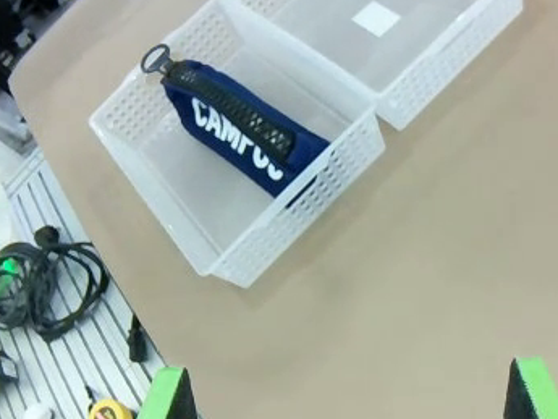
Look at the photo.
distance camera to point (101, 4): 93.4 cm.
point (133, 287) camera range: 62.4 cm.
point (456, 175) z-depth: 51.3 cm.
point (151, 232) / point (456, 175) distance: 33.5 cm.
